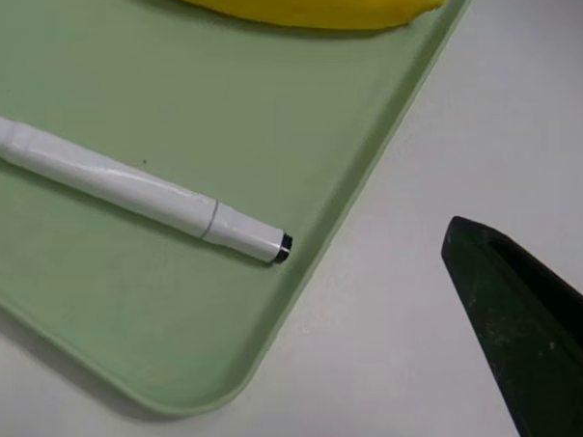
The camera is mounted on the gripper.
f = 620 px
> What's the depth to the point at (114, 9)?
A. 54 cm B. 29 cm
B
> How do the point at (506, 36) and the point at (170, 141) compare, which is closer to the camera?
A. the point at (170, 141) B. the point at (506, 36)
A
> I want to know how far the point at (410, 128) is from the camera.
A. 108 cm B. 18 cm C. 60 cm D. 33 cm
D
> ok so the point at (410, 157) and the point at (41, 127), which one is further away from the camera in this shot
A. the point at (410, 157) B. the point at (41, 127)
A
